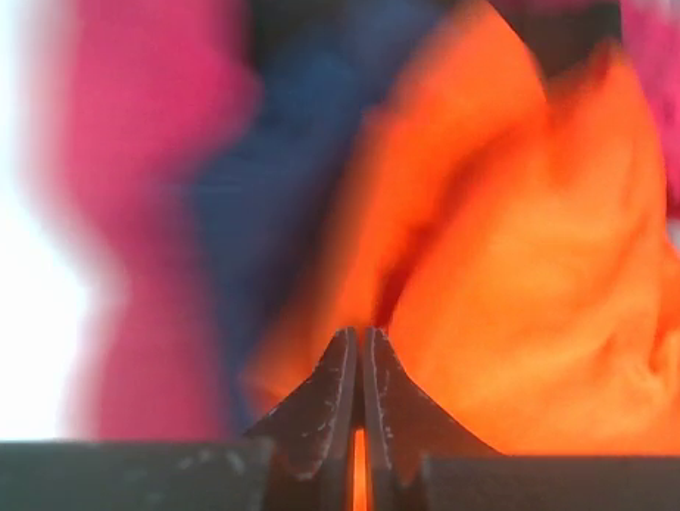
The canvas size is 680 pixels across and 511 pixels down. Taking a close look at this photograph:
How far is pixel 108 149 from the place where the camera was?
25.5cm

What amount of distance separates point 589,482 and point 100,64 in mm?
271

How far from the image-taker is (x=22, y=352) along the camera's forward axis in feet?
0.872

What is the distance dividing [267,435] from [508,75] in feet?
0.679

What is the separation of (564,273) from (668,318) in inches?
2.98

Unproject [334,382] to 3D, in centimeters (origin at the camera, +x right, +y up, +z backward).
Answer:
(-0.1, -2.3, -10.5)

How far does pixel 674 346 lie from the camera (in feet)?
0.830

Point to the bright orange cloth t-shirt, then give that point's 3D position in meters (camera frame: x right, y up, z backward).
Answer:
(551, 308), at (0.083, -0.021, -0.223)

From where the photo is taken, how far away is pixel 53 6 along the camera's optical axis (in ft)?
0.865

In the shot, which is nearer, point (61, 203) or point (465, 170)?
point (465, 170)

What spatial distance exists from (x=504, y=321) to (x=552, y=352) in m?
0.025

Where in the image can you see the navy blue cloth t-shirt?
(278, 175)

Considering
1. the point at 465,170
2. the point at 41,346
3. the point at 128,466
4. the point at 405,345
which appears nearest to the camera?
the point at 128,466

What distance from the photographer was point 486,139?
0.235 meters

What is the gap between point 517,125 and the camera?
238mm

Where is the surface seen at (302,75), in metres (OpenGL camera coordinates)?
(-0.016, 0.075, -0.246)

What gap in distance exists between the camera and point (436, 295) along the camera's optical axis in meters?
0.208

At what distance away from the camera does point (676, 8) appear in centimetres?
31.9

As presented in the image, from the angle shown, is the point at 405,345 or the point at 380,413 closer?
the point at 380,413
